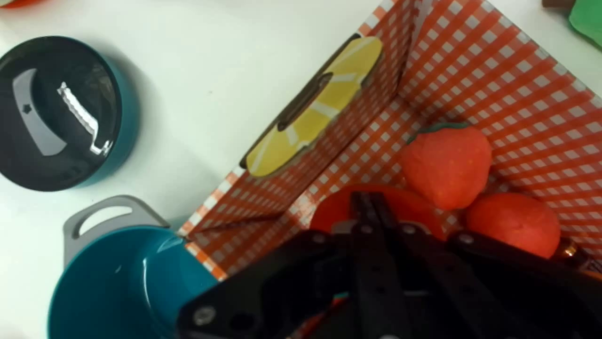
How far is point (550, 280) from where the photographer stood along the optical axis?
98 millimetres

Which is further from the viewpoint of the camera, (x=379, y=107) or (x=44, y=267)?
(x=44, y=267)

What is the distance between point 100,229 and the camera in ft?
0.629

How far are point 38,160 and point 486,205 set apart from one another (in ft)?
1.006

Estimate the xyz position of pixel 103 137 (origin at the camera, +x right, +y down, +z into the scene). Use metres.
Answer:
(-0.141, -0.024, 0.246)

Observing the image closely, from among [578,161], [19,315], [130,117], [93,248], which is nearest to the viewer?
[578,161]

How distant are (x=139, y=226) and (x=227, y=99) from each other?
0.124 meters

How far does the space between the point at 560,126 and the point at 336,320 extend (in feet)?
0.491

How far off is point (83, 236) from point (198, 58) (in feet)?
0.503

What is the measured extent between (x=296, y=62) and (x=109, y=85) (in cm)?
13.7

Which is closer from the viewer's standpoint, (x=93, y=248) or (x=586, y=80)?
(x=93, y=248)

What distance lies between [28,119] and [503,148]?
0.316m

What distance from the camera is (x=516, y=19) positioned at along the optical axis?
255mm

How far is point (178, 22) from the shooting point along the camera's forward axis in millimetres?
274

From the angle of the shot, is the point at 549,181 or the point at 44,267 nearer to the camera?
the point at 549,181

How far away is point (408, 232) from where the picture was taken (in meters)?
0.126

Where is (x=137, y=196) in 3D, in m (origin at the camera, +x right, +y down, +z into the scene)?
(-0.131, 0.020, 0.274)

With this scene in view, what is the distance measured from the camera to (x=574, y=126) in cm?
15.8

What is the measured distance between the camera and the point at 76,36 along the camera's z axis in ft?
0.917

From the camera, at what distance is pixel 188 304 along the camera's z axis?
9.1 centimetres

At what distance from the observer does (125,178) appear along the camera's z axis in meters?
0.274

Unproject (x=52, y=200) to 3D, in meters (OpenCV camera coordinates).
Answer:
(-0.202, 0.025, 0.280)

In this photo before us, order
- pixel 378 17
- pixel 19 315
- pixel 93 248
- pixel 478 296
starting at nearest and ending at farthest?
pixel 478 296 → pixel 378 17 → pixel 93 248 → pixel 19 315
